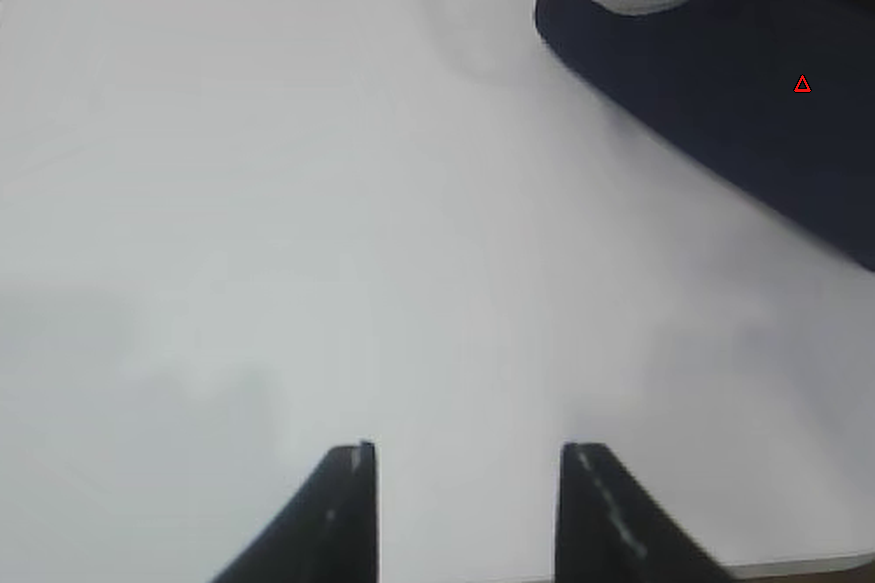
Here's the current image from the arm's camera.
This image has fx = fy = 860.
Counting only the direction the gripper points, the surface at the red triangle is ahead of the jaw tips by 0.247 meters.
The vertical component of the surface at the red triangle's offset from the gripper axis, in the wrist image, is 0.022 meters up.
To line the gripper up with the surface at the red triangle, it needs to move 0.135 meters right.
